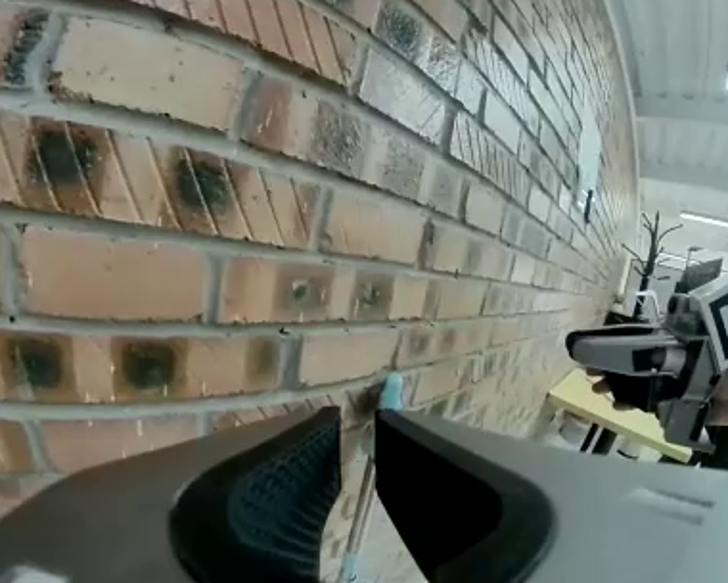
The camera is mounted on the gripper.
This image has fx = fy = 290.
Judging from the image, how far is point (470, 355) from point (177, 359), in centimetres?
40.2 centimetres
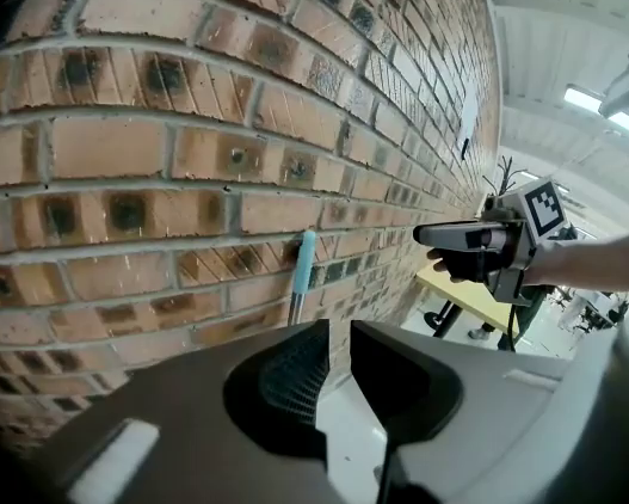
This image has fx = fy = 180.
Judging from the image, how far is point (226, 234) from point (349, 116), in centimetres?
22.5 centimetres
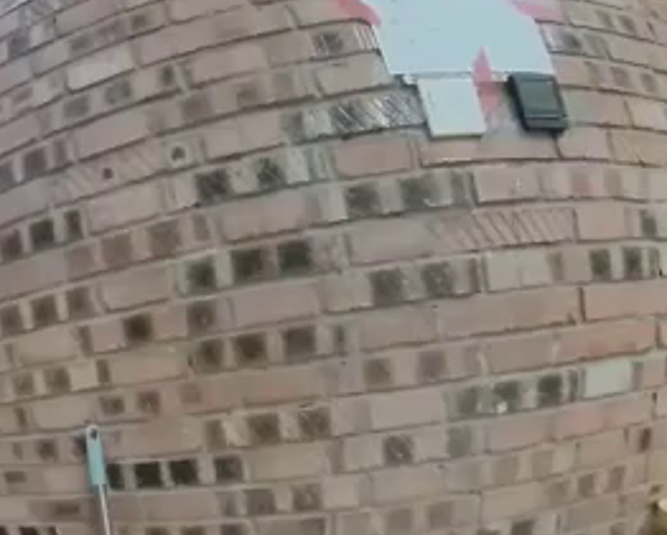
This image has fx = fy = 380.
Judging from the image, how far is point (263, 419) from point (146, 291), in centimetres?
26.2 centimetres
